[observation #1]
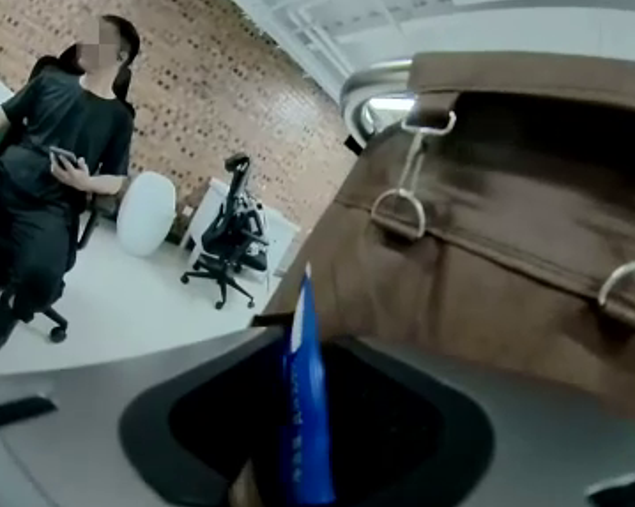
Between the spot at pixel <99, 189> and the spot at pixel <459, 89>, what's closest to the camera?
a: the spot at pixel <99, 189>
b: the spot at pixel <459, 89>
b: the spot at pixel <459, 89>

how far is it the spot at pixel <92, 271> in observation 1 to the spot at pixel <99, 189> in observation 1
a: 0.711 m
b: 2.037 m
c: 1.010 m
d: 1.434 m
c: 1.010 m

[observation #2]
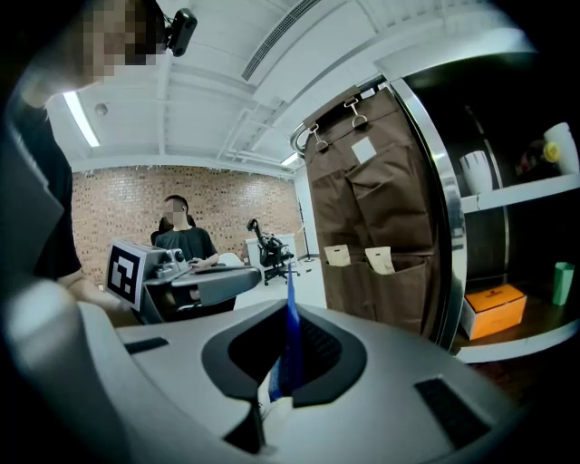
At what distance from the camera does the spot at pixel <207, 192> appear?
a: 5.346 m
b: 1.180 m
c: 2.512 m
c: 2.512 m

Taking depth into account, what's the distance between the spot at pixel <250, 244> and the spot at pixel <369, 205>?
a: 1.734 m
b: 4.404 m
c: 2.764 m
c: 2.764 m

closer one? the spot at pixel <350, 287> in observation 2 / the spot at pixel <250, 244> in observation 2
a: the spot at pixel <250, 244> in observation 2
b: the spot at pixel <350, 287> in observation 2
b: the spot at pixel <350, 287> in observation 2

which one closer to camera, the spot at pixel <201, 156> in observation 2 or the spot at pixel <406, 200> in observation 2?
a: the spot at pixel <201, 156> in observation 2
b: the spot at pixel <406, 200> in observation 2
b: the spot at pixel <406, 200> in observation 2

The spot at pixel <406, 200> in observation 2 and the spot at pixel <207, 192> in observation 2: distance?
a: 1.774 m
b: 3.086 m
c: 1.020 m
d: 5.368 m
b: 3.086 m

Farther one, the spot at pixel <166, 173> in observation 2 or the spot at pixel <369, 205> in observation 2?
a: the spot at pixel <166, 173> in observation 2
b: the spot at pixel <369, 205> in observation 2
a: the spot at pixel <166, 173> in observation 2

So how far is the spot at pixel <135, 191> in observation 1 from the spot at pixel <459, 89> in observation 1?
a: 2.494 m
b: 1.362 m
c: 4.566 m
a: 2.494 m

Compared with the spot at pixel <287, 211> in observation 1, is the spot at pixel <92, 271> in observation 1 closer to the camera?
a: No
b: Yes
b: Yes

